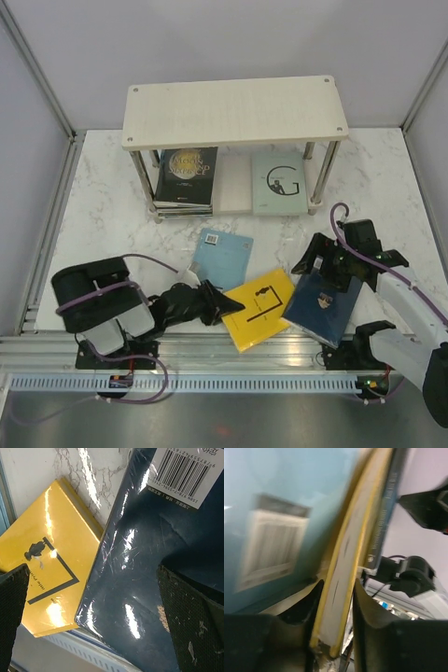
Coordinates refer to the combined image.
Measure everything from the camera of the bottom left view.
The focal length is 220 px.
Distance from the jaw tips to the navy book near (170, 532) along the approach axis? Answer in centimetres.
0.8 centimetres
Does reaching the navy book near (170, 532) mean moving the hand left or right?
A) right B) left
A
